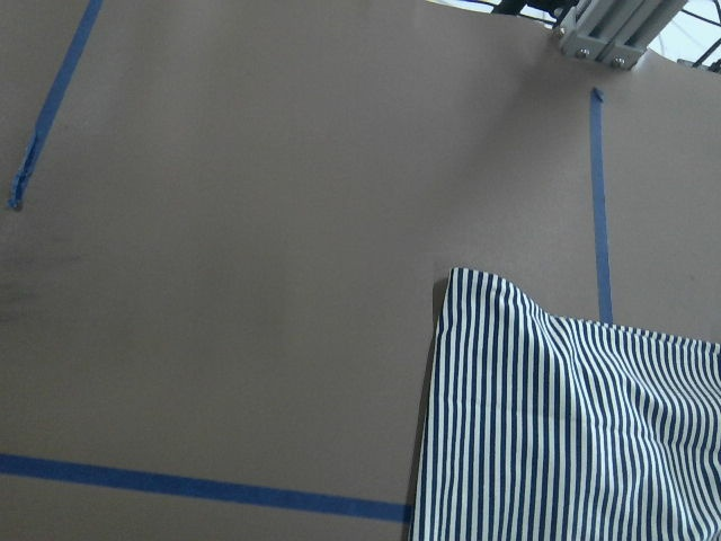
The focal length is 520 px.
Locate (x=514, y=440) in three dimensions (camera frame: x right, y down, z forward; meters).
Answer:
(0.094, 0.103, 0.323)

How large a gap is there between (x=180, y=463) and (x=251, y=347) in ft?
0.245

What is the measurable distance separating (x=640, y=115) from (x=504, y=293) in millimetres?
221

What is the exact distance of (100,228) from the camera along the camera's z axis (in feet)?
1.079

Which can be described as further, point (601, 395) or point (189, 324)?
point (601, 395)

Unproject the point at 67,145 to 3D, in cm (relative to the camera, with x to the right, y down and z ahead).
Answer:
(-19.3, -8.4, 34.4)

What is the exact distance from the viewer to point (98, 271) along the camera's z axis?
31.9 centimetres

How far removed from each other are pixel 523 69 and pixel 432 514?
1.147 feet

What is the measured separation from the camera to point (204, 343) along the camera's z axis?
0.315m

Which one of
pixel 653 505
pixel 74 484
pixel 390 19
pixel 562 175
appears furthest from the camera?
pixel 390 19

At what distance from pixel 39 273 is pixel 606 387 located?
0.361m

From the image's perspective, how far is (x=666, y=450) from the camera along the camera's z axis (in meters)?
0.338

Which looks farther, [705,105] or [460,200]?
[705,105]

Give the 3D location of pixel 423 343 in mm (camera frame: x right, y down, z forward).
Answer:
(40, 45, 339)

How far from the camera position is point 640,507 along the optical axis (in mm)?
319

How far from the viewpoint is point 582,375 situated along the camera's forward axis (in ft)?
1.120

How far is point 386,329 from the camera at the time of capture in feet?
1.107

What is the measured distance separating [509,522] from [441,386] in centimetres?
8.7

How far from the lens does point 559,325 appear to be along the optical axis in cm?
35.9

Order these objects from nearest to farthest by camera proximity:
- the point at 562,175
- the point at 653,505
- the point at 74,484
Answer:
the point at 74,484 < the point at 653,505 < the point at 562,175

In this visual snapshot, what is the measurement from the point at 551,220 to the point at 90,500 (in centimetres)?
34.5

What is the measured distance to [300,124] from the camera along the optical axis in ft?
1.248
